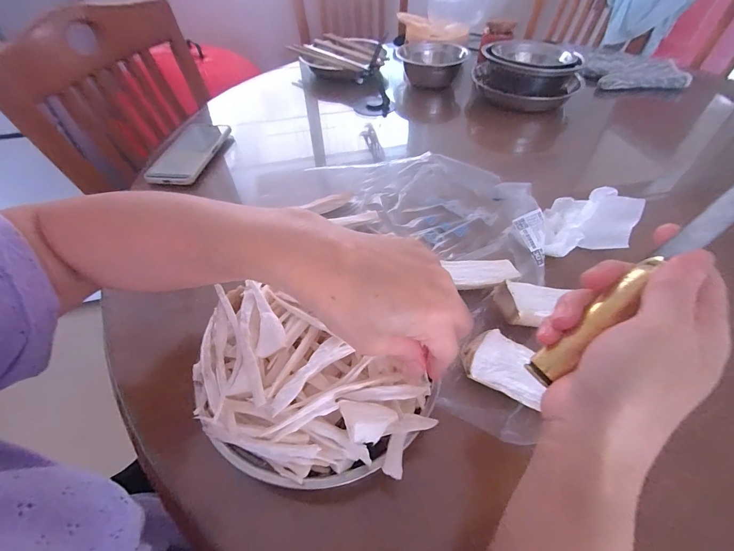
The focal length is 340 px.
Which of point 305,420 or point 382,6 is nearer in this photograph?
point 305,420

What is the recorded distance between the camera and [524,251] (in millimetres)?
401

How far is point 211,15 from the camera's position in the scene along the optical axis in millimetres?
1221

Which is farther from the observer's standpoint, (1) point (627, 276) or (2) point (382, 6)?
(2) point (382, 6)

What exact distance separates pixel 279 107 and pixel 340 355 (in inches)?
29.51

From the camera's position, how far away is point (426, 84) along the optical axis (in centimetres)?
71.1

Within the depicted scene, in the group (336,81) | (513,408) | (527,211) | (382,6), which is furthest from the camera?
(382,6)

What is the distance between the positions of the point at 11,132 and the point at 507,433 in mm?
1232

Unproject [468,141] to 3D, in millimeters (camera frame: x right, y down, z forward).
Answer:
(219, -291, 742)

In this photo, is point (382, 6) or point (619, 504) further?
point (382, 6)

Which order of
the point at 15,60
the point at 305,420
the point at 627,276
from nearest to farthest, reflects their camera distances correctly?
the point at 627,276
the point at 305,420
the point at 15,60

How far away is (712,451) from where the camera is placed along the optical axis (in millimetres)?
322

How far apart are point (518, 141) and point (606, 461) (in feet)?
2.204

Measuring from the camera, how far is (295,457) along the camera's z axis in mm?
233

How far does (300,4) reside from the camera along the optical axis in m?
1.193

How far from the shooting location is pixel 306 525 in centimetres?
27.0

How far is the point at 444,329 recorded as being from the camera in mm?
192

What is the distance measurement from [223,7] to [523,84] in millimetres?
1152

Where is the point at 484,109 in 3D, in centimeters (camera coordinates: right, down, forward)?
(23.9, -33.9, 70.0)

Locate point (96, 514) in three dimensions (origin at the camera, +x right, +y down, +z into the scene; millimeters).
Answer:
(-180, 159, 227)

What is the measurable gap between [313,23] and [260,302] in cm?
134.3

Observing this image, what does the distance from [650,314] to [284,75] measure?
0.850 meters

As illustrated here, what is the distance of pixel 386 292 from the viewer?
0.593 ft
